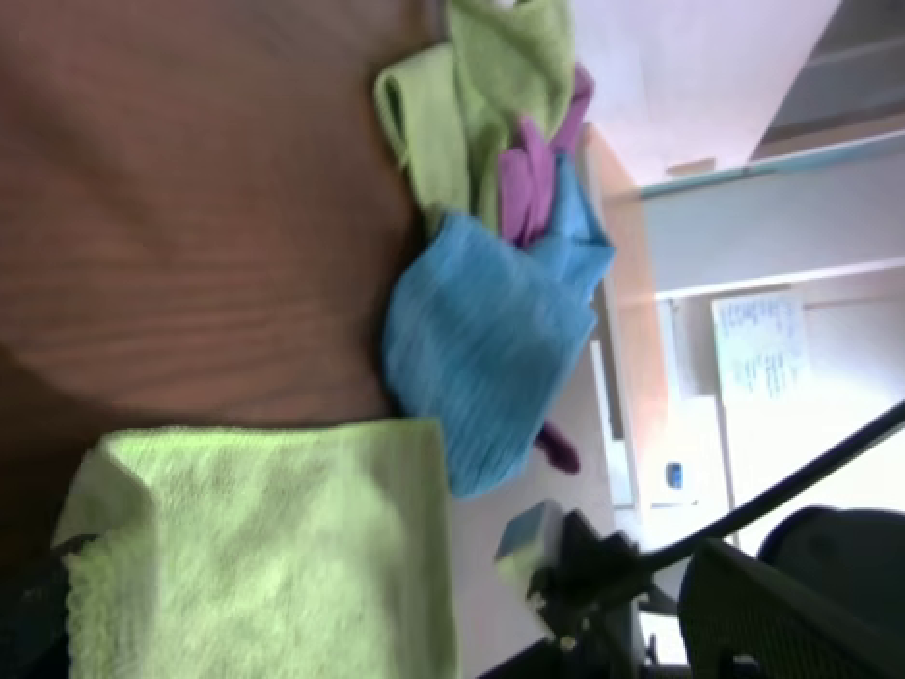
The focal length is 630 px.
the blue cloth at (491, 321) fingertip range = 29.2 cm
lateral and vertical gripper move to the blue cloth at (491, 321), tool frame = right by 5.8 cm, down by 7.9 cm
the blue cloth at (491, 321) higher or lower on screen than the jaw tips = higher
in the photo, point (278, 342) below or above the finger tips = above
